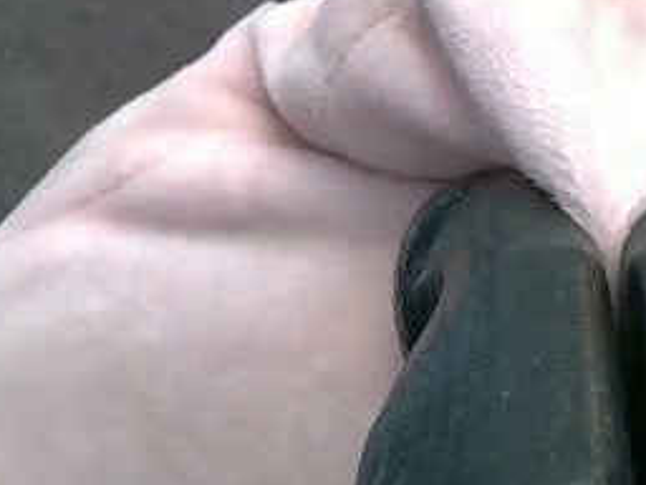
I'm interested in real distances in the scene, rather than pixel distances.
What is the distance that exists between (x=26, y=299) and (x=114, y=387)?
0.017 m

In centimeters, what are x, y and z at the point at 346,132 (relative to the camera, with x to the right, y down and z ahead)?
(0.3, -1.2, 11.2)

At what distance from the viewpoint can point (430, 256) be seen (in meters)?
0.088

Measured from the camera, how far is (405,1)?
10.1 centimetres

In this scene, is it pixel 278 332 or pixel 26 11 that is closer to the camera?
pixel 278 332

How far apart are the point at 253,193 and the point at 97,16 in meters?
0.420

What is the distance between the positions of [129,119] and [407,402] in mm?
85

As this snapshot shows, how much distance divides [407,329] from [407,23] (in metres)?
0.030

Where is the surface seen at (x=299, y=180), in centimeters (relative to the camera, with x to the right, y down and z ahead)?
(-0.3, -0.7, 12.1)

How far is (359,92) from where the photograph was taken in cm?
10.5

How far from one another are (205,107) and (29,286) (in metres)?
0.030

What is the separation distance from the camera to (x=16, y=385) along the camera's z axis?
13.0cm

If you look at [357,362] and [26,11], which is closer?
[357,362]

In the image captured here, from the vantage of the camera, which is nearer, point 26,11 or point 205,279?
point 205,279

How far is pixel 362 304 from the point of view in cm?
11.6

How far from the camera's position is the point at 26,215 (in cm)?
14.5

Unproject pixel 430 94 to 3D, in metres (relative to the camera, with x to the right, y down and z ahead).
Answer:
(0.010, -0.014, 0.096)

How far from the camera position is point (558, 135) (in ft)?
0.275

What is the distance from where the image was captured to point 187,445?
0.122 metres

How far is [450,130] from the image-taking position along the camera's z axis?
0.095m
